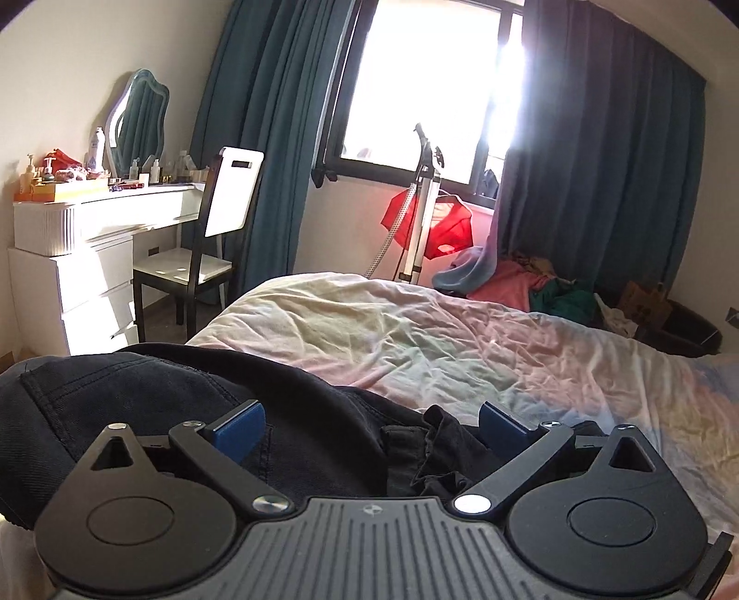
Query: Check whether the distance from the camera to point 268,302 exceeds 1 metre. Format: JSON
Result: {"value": false}
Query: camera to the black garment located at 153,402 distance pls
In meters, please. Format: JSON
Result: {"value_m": 0.217}
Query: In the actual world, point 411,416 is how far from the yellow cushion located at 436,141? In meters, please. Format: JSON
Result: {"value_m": null}
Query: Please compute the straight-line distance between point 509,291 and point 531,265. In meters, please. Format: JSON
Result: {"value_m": 0.274}
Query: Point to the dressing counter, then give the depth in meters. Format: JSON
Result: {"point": [106, 217], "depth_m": 0.822}
